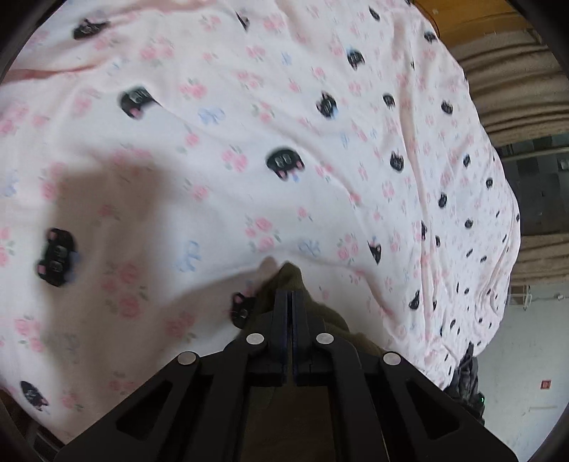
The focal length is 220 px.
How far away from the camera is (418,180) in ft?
1.08

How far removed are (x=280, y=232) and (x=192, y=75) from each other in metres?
0.16

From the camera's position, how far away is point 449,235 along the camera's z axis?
40.1cm

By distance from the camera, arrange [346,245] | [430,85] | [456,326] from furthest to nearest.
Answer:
[456,326], [430,85], [346,245]

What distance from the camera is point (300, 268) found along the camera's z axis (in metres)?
0.18

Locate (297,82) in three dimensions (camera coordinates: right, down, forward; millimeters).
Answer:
(14, -174, 196)

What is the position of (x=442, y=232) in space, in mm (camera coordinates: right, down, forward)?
(340, -12, 379)

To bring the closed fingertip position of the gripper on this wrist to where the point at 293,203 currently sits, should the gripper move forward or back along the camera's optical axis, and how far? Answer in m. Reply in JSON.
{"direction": "forward", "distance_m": 0.053}

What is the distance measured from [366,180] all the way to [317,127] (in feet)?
0.29

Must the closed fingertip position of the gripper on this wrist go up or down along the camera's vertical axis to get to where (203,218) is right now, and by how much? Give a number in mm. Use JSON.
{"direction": "up", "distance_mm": 48}

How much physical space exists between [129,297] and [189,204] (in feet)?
0.24

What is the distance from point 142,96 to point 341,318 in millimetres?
256

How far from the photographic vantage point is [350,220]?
0.722ft

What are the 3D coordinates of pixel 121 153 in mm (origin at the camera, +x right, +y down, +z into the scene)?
(-110, -57, 107)

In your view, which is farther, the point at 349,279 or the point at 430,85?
the point at 430,85

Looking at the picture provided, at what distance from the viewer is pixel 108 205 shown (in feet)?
0.34

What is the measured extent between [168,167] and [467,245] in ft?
2.27

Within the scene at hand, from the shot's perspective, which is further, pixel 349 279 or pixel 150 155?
pixel 349 279

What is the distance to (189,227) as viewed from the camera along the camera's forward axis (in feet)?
0.44

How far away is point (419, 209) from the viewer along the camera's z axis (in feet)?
1.06

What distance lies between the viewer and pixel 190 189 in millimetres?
134

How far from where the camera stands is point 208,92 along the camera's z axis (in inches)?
5.59

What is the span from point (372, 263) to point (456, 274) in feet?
1.42

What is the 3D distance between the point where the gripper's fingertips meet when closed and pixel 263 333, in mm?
48

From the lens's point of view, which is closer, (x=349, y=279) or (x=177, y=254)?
(x=177, y=254)

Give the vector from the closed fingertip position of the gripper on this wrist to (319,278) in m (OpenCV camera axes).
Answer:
(0.031, 0.001, 0.061)

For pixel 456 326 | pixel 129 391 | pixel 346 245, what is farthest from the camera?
pixel 456 326
